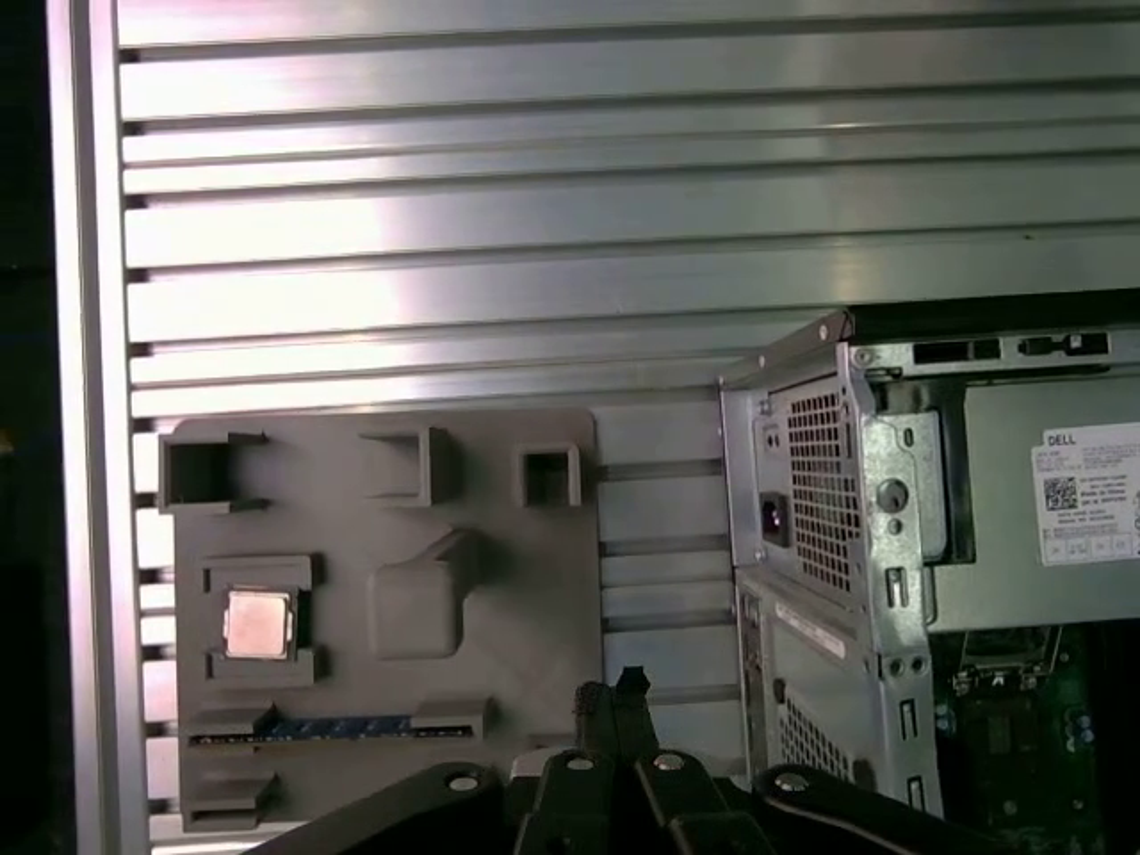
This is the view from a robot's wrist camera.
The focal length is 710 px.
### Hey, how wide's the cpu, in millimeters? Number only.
35

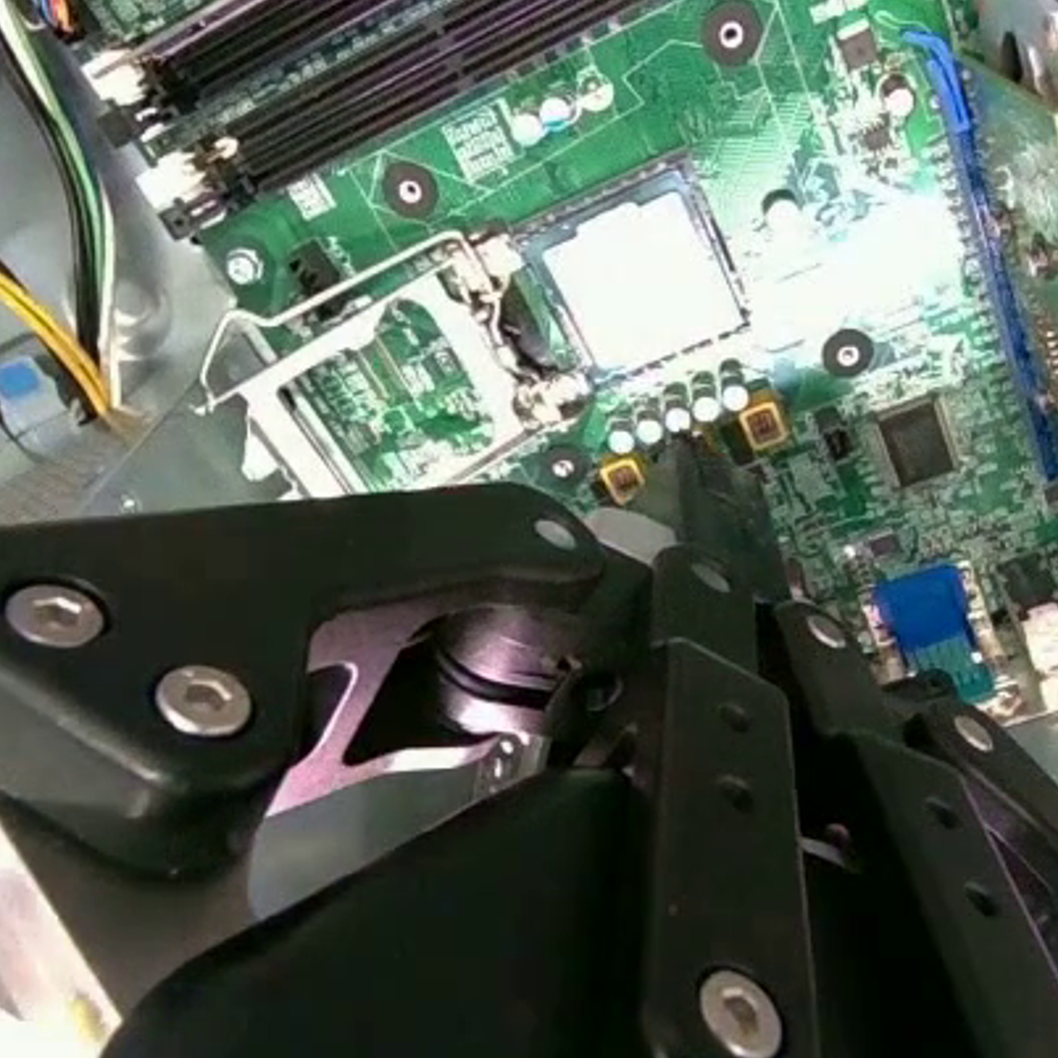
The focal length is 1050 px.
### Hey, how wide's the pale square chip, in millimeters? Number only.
34

